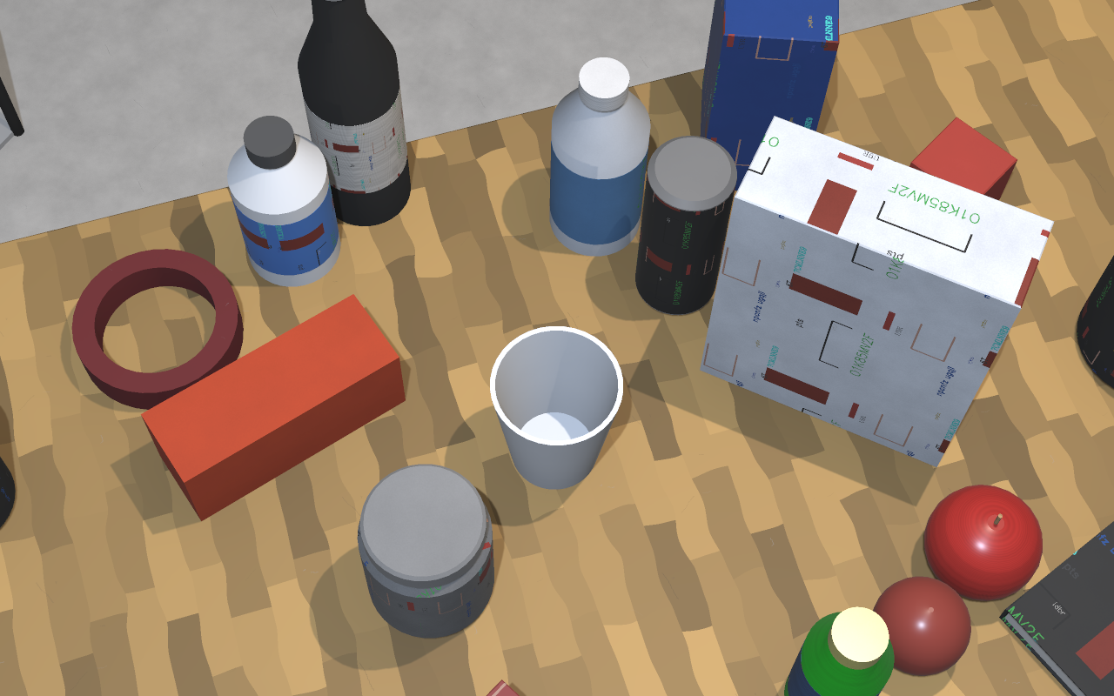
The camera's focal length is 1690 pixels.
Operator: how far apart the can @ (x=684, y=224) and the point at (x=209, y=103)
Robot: 140.2 cm or so.
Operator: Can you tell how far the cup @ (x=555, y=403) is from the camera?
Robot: The camera is 105.6 cm from the cup @ (x=555, y=403).
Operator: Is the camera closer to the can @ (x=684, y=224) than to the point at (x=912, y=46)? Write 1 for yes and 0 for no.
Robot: 1
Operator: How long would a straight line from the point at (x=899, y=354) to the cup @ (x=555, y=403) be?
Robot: Just about 21.9 cm.
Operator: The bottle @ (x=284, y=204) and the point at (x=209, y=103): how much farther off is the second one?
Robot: I'd say 124.1 cm.
